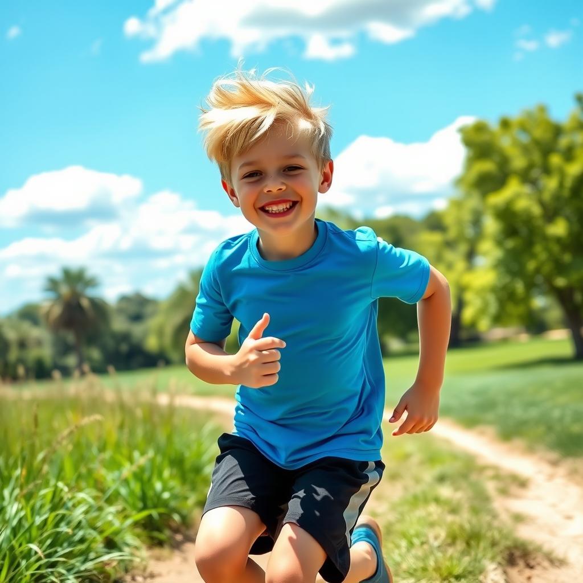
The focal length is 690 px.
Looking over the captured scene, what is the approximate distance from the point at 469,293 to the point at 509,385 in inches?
477

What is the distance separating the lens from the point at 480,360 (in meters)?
33.7

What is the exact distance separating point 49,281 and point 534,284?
36.2 metres

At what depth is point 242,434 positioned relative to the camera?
9.22 feet

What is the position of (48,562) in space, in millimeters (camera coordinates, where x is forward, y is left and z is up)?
(3311, 1168, -1299)

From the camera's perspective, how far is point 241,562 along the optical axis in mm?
2523

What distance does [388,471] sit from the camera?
7.17 meters

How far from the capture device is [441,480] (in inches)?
241

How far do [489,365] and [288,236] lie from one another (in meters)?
29.3

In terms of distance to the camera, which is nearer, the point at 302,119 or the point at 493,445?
the point at 302,119

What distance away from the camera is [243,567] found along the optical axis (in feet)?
8.41

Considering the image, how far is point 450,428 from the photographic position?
1062cm

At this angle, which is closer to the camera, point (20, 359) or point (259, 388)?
point (259, 388)

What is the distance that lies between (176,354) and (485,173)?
27556 millimetres

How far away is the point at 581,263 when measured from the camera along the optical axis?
2319 centimetres

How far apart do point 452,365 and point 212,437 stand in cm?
2630

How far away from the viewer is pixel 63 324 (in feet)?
165

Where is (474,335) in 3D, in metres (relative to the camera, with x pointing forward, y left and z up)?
(57.75, -15.32, -3.69)

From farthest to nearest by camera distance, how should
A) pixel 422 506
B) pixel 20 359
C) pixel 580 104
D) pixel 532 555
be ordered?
pixel 20 359, pixel 580 104, pixel 422 506, pixel 532 555

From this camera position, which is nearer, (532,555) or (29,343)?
(532,555)

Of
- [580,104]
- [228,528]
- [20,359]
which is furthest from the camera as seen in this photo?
[20,359]

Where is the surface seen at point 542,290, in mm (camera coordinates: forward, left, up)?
(25750, -9380, 53)

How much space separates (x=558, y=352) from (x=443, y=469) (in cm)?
2907
